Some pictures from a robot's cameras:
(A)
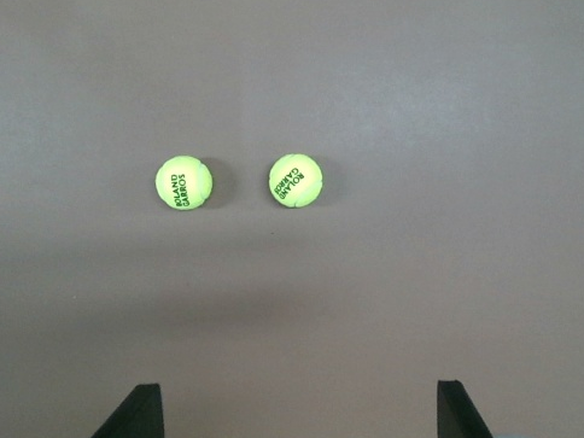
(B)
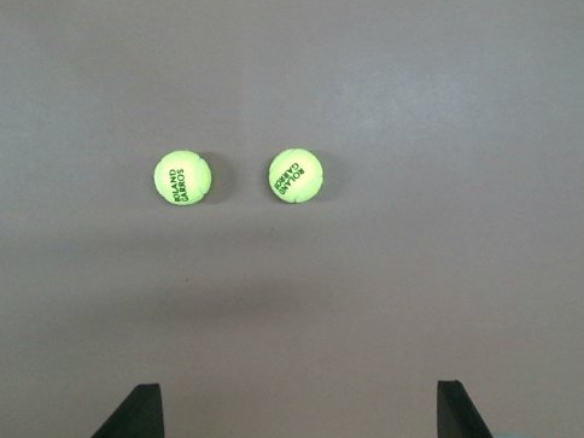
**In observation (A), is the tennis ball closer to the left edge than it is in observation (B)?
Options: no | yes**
yes

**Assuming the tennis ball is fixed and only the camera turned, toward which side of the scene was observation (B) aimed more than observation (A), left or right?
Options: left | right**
left

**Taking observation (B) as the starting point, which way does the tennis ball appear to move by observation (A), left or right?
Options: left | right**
left

